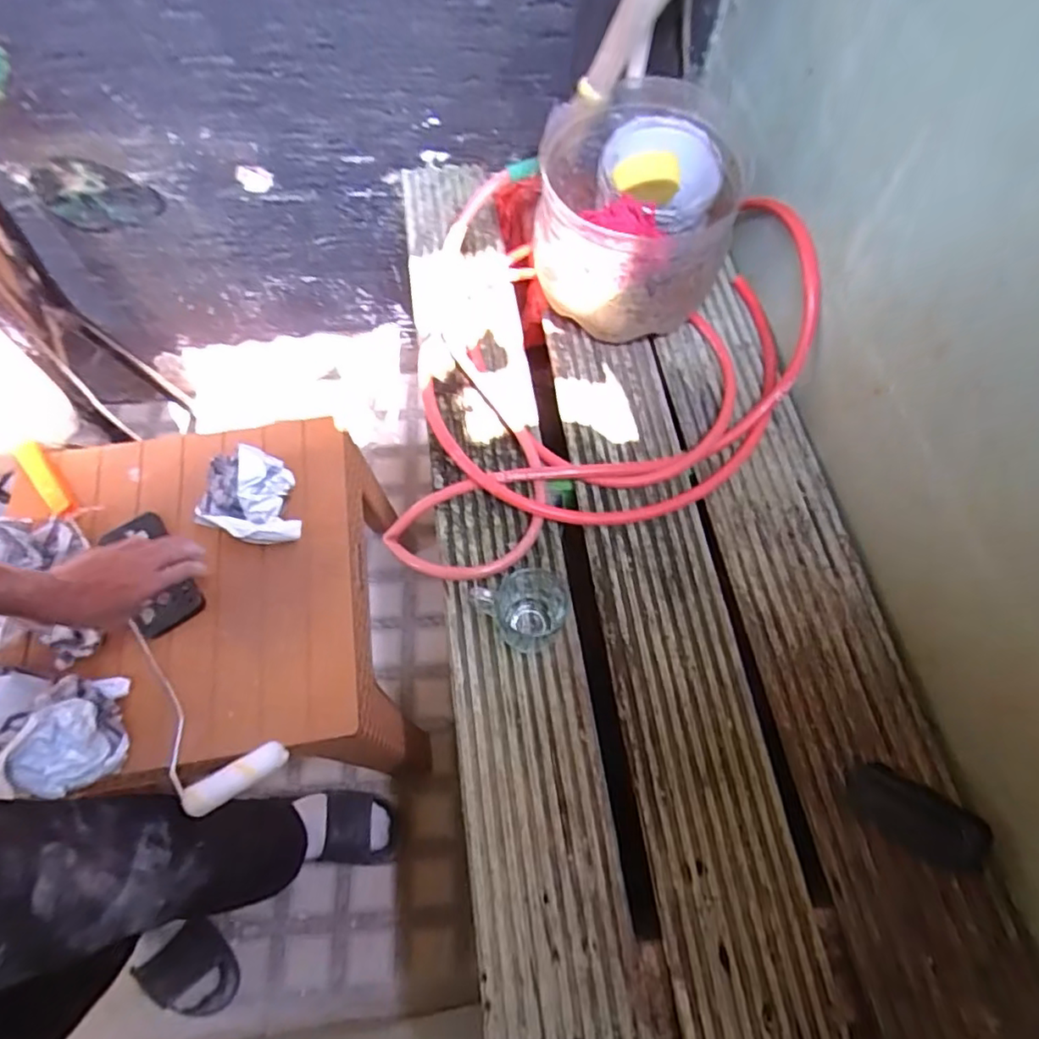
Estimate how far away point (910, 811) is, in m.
0.533
